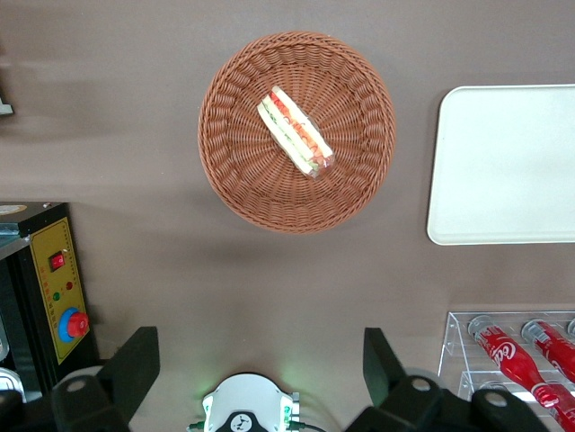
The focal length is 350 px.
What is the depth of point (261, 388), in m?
0.681
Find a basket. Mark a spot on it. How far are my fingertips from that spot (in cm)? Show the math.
Where the fingertips would meet: at (264, 332), depth ≈ 16.3 cm
Basket: at (234, 171), depth ≈ 57.2 cm
Ahead = object depth - fingertip depth = 57.2 - 16.3 = 40.9 cm
Right of the fingertips ≈ -7.8 cm
Down from the fingertips ≈ -13.3 cm
Total distance = sqrt(ahead^2 + right^2 + down^2) = sqrt(40.9^2 + (-7.8)^2 + (-13.3)^2) = 43.7 cm
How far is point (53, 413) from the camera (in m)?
0.095
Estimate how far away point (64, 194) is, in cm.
59.9
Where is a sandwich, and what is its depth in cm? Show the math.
Pixel: (295, 131)
Edges: (278, 144), (309, 120)
Apparent size = sqrt((309 - 278)^2 + (144 - 120)^2) = 39 px
Physical size ≈ 5.3 cm
Distance from the camera = focal length * physical size / apparent size = 350 * 5.3 / 39 = 47.6 cm
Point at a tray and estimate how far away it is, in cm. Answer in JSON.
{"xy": [508, 163], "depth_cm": 58.3}
